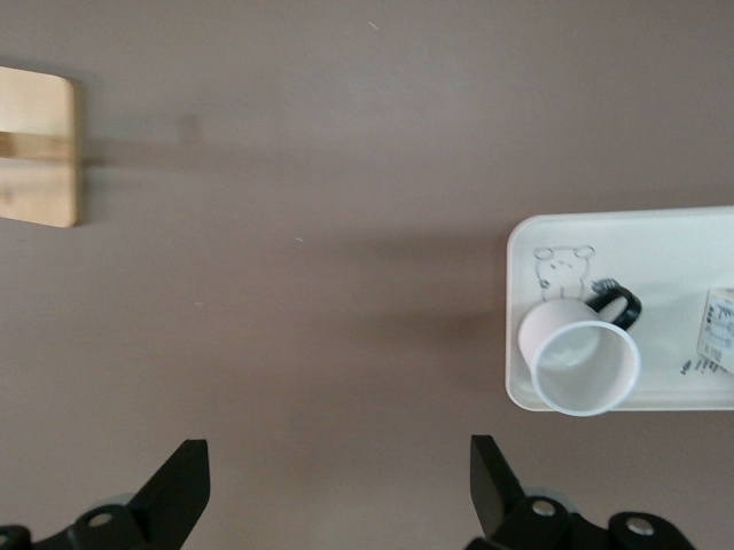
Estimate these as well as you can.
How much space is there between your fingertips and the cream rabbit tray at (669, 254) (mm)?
431 mm

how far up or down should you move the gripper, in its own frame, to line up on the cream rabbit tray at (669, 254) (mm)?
up by 63 mm

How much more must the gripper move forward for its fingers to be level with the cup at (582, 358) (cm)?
31.3 cm

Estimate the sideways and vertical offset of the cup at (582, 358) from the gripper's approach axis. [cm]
right by 23.9 cm, down by 5.0 cm

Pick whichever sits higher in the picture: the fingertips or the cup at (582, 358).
the cup at (582, 358)

